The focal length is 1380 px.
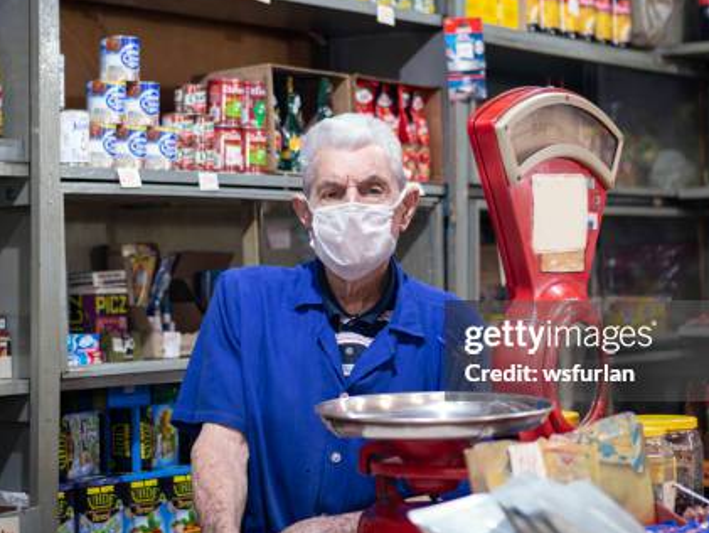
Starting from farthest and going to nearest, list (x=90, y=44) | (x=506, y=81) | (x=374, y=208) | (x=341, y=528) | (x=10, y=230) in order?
(x=506, y=81) > (x=90, y=44) > (x=10, y=230) > (x=374, y=208) > (x=341, y=528)

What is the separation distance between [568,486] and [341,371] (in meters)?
1.07

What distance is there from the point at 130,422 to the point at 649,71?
2.58 metres

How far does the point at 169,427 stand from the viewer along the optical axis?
148 inches

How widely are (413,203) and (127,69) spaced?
1.25 m

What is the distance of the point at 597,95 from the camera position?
16.5 feet

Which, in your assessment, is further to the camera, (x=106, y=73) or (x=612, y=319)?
(x=106, y=73)

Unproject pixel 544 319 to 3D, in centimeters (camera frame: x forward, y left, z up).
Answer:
(217, -30, -8)

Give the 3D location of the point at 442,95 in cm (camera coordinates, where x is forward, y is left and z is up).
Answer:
(433, -27, 54)

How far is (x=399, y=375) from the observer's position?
247 centimetres

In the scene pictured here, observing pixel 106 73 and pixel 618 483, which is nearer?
pixel 618 483

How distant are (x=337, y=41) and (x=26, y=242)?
1.69m

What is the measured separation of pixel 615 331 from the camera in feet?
7.08

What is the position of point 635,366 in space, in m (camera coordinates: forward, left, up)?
(2.13, -0.43, -0.15)

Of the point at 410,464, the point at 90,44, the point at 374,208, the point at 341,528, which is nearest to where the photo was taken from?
the point at 410,464

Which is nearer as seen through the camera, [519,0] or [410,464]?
[410,464]

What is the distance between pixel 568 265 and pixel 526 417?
28.7 inches

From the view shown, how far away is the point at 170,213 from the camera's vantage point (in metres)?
4.24

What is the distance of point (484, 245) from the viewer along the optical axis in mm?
5047

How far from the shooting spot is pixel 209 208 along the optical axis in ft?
14.3

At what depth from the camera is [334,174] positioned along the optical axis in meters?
2.50

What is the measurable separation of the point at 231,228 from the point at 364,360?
204 cm

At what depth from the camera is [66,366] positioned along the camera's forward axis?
3.30 metres
